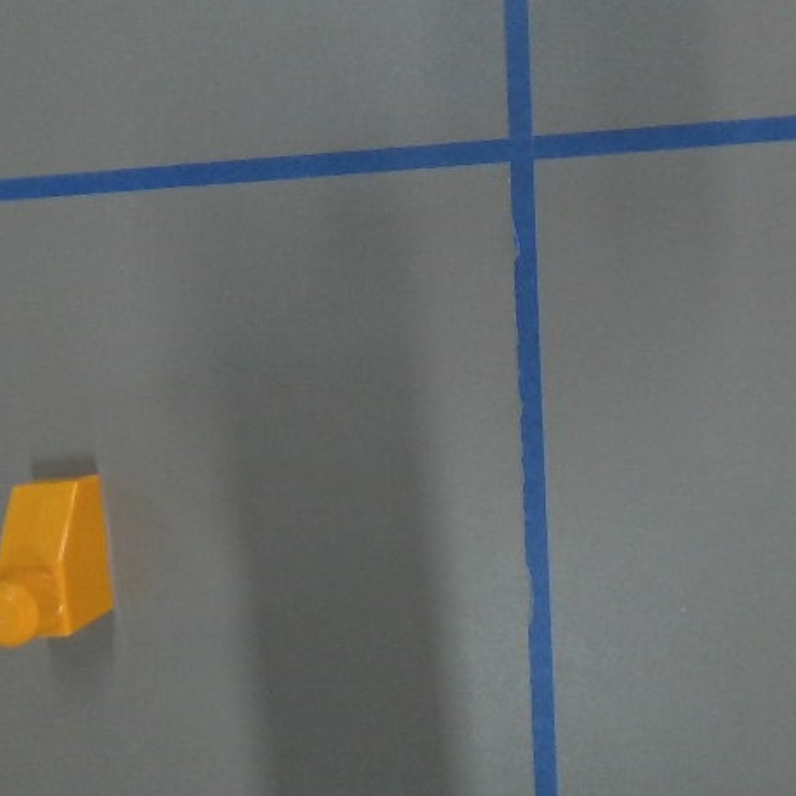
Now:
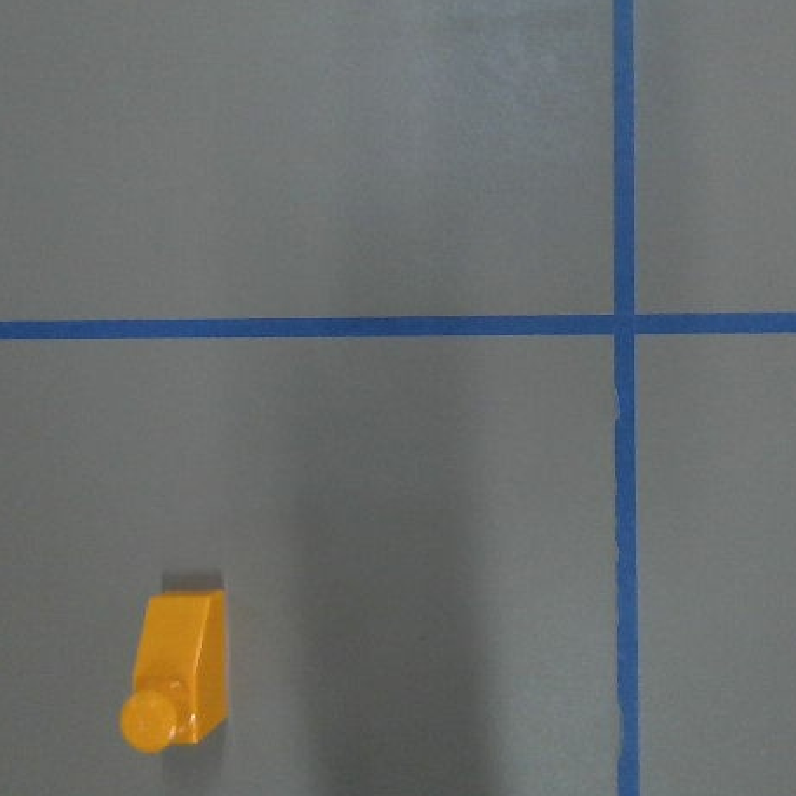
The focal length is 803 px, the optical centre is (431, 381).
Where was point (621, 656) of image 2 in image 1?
[530, 519]
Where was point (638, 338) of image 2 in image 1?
[537, 164]
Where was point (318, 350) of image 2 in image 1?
[180, 202]
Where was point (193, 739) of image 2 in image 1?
[65, 631]
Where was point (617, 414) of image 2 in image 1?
[517, 254]
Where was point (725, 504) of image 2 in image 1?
[640, 348]
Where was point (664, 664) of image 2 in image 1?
[578, 526]
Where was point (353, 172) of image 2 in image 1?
out of view
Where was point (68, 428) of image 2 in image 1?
out of view
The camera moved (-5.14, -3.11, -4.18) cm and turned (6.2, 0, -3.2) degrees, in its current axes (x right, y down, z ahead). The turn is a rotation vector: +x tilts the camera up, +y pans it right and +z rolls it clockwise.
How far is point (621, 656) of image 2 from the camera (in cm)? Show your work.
Same point in image 1: (530, 519)
Lens distortion: small
Without the rotation = (530, 519) rotated by (-6.2, 0, 3.2) degrees = (522, 616)
Disparity in x = 522 − 621 = -99 px
Pixels from centre = 522 − 431 = 91 px
Depth = (focal length × move right − pixels from centre × move ahead) ÷ disparity = (803 × (-5.14) − 91 × (-4.18)) ÷ (-99) = (-4127.42 − (-380.38)) ÷ (-99) = -3747.04 ÷ (-99) = 37.8 cm
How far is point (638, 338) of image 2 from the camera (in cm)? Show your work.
Same point in image 1: (537, 164)
Lens distortion: small
Without the rotation = (537, 164) rotated by (-6.2, 0, 3.2) degrees = (544, 261)
Disparity in x = 544 − 638 = -94 px
Pixels from centre = 544 − 431 = 113 px
Depth = (focal length × move right − pixels from centre × move ahead) ÷ disparity = (803 × (-5.14) − 113 × (-4.18)) ÷ (-94) = (-4127.42 − (-472.34)) ÷ (-94) = -3655.08 ÷ (-94) = 38.9 cm
